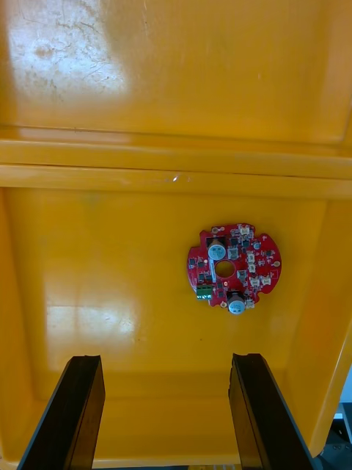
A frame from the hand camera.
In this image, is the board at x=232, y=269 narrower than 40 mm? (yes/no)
no
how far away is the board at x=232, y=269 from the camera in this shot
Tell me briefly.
In this image, the depth of the board at x=232, y=269 is roughly 28.7 cm.
